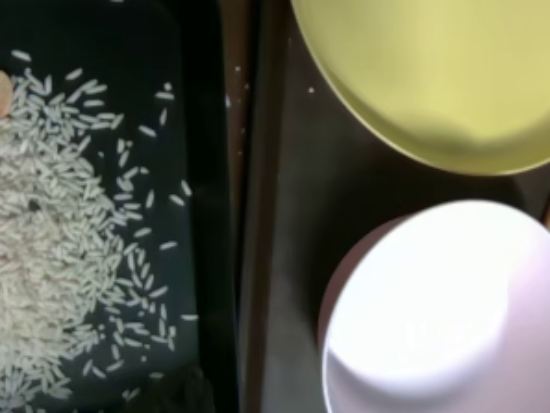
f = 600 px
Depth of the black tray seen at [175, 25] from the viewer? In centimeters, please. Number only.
24.0
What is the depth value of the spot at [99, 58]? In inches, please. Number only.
9.3
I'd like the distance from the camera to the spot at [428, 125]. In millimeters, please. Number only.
266
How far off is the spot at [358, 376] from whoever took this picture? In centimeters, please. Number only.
26.9
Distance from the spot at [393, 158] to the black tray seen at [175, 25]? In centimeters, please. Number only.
10.6
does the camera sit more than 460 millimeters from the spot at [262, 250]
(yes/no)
no
